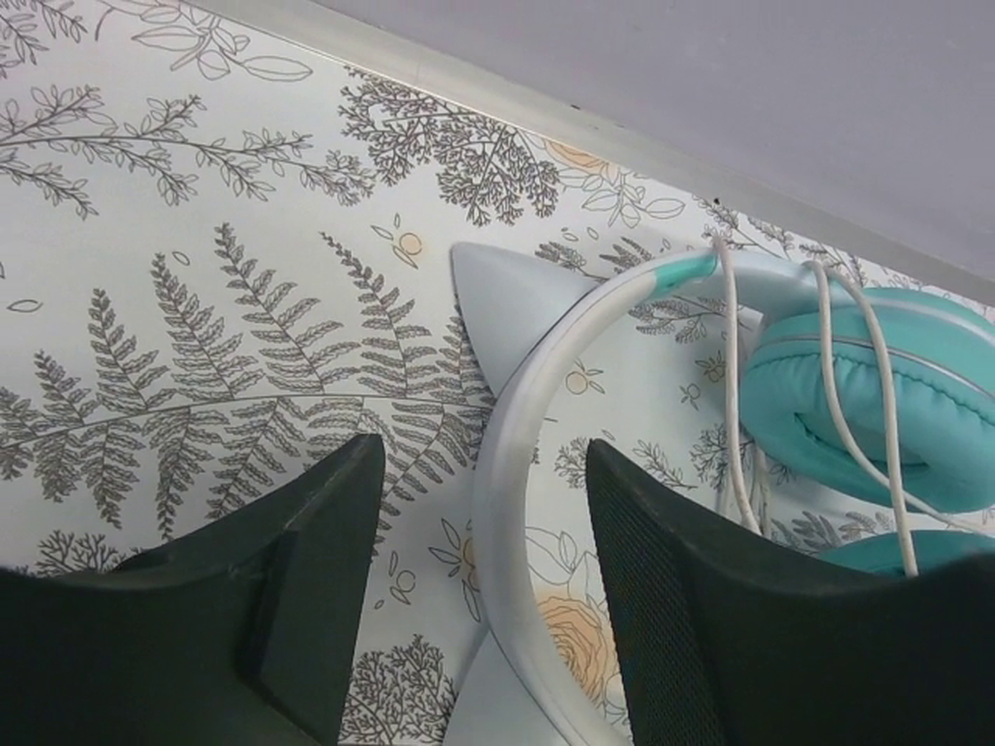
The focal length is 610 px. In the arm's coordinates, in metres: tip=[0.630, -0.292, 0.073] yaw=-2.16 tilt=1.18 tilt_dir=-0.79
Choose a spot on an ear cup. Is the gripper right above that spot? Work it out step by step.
Ear cup: at (941, 364)
Spot straight below the gripper: (421, 469)
Error right in the picture ≈ 0.127 m
Error up in the picture ≈ 0.028 m
Picture right, in the arm's axes = (cos(yaw), sin(yaw)) = (cos(-2.16), sin(-2.16)) = (-0.556, -0.831)
Picture up, in the arm's axes = (-sin(yaw), cos(yaw)) = (0.831, -0.556)
Move = error right × picture right + error up × picture up = 0.127 × (-0.556, -0.831) + 0.028 × (0.831, -0.556) = (-0.047, -0.121) m
New position = tip + move = (0.630, -0.292) + (-0.047, -0.121) = (0.583, -0.413) m
Length of the move = √((-0.047)² + (-0.121)²) = 0.130 m
Lined up (within 0.02 m)? 0.130 ≥ 0.02, so no
